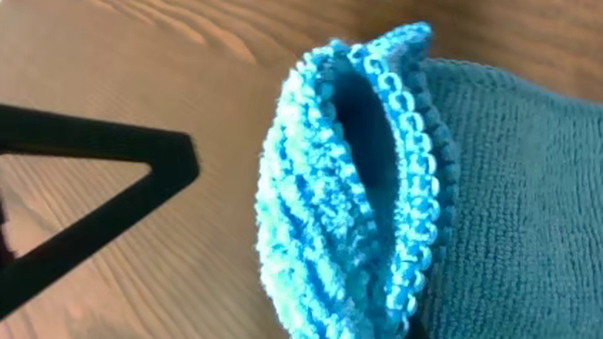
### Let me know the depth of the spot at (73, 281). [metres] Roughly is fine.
about 0.36 metres

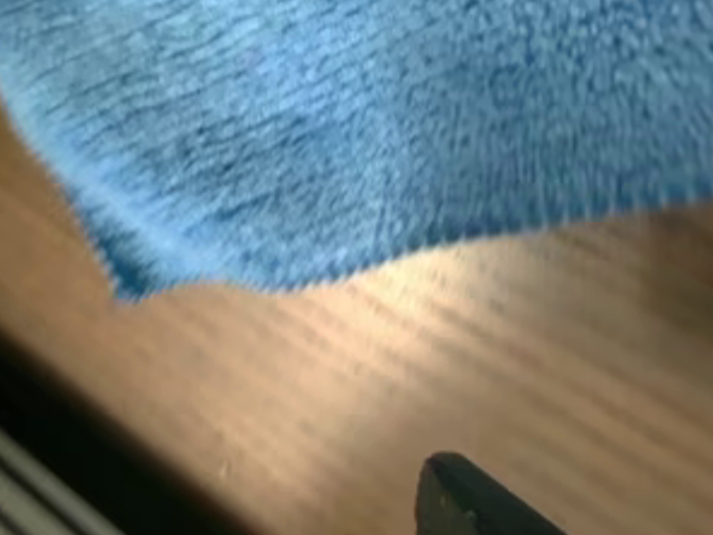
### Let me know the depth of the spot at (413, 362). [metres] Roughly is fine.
about 0.14 metres

